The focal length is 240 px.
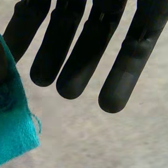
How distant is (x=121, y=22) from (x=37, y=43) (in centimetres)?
24.6

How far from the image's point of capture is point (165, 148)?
0.742 meters

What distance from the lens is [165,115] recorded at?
72.9 cm

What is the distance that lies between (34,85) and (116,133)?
0.295 m

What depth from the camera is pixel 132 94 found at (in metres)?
0.725

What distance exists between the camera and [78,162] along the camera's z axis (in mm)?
768

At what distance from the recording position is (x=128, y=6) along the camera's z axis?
0.690m

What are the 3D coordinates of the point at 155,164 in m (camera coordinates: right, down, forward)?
(0.214, 0.247, 0.752)

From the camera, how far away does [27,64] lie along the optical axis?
2.397 ft

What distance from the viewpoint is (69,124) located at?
0.751m

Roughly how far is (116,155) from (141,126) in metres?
0.118

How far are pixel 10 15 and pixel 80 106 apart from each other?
35.0 cm

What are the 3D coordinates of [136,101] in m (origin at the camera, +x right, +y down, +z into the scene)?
(0.149, 0.052, 0.728)

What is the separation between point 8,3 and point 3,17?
4.5 cm

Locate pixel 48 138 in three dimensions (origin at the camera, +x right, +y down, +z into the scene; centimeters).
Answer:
(-11.6, 17.8, 76.2)

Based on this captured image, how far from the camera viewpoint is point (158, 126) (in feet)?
2.410

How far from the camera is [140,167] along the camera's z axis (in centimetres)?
75.7

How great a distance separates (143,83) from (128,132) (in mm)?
152
